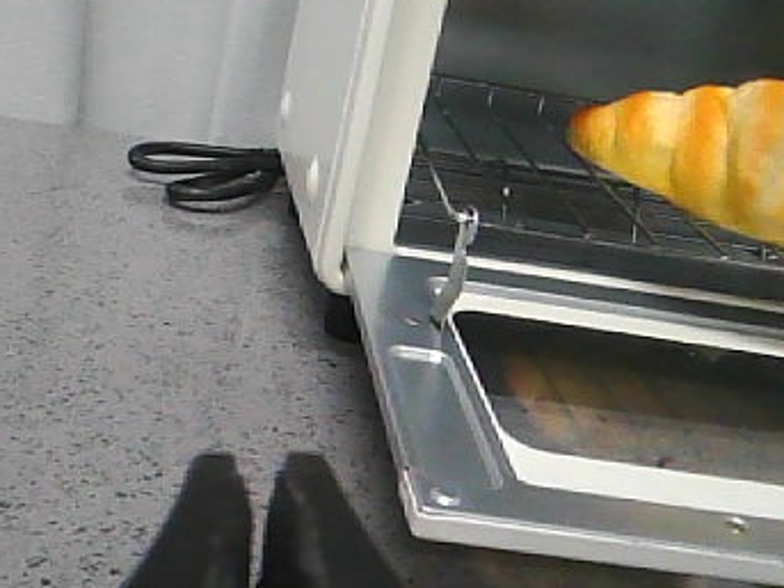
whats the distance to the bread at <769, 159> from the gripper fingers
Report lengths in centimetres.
approximately 31.3 cm
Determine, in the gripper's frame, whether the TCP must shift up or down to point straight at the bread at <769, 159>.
down
